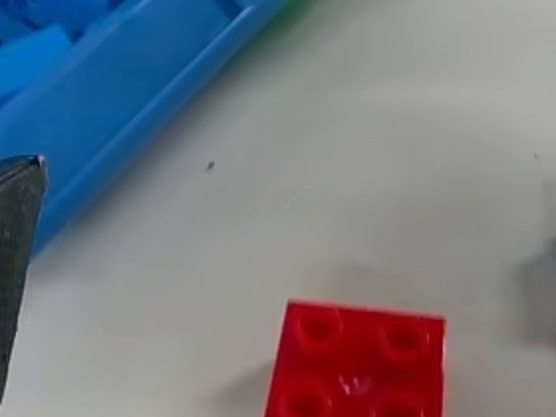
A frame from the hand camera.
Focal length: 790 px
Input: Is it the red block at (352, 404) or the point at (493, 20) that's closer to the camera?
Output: The red block at (352, 404)
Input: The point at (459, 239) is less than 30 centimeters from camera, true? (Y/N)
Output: Y
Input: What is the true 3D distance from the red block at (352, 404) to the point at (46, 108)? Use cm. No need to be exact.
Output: 9 centimeters
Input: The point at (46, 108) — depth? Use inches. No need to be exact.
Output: 7 inches
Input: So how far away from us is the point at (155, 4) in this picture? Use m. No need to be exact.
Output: 0.19 meters
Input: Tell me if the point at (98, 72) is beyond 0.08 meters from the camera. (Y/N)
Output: Y
